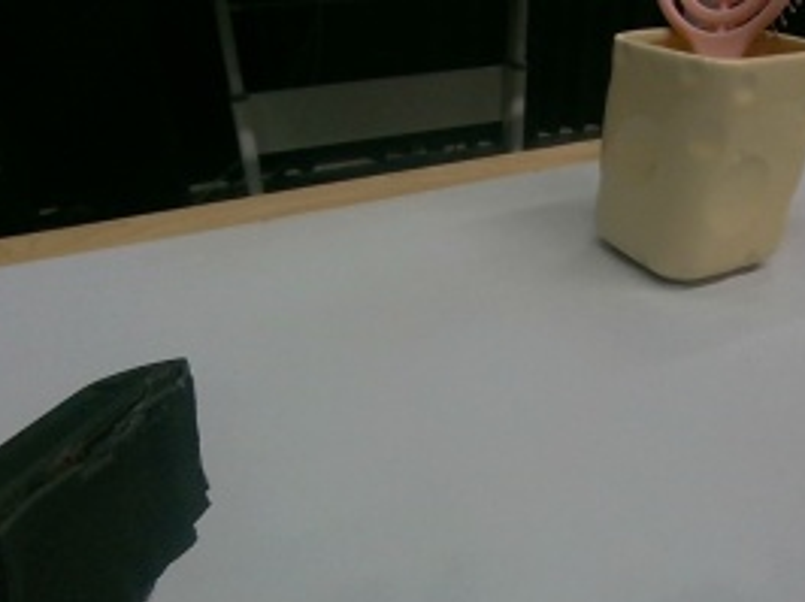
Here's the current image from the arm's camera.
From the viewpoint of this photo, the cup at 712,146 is 29.6 cm away.
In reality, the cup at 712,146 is 9.9 cm wide.
